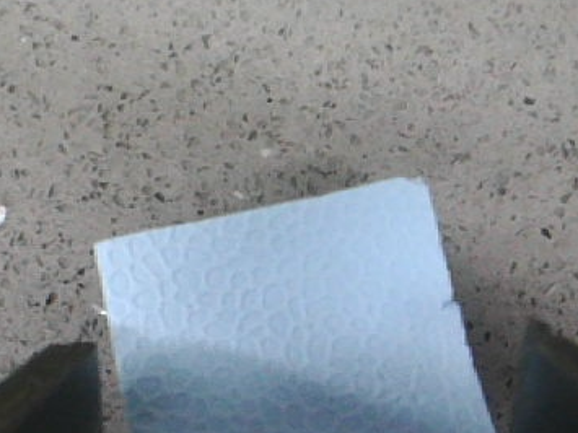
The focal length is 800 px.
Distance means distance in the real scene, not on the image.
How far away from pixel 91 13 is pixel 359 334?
12.3 centimetres

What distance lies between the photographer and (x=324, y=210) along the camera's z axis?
0.140 m

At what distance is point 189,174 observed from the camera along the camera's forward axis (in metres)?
0.202

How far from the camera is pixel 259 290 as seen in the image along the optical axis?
136 millimetres

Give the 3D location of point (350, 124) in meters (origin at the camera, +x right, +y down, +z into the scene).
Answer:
(0.016, -0.024, 0.208)

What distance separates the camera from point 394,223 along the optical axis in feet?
0.459

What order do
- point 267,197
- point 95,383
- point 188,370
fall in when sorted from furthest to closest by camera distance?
point 267,197 → point 188,370 → point 95,383

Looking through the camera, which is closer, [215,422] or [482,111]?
[215,422]

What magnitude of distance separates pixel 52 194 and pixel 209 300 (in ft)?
0.264

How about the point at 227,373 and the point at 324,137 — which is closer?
the point at 227,373

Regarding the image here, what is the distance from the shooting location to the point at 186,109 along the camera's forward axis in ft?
0.676

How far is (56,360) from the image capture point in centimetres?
10.5

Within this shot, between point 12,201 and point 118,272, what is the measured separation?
7.5 cm

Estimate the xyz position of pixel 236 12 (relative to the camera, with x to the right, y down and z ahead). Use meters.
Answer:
(-0.014, -0.055, 0.213)

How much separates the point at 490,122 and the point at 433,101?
1.6 centimetres

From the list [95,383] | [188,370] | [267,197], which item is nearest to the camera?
[95,383]

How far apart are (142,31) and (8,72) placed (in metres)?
0.035

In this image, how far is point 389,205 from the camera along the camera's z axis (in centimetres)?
14.1

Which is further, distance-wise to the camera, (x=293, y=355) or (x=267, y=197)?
(x=267, y=197)

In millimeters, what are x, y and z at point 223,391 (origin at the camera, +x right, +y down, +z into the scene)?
(-11, 29, 132)

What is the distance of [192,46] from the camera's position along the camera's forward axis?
0.210 meters

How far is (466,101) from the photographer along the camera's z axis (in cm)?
21.1

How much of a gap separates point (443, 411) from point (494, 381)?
6.7cm
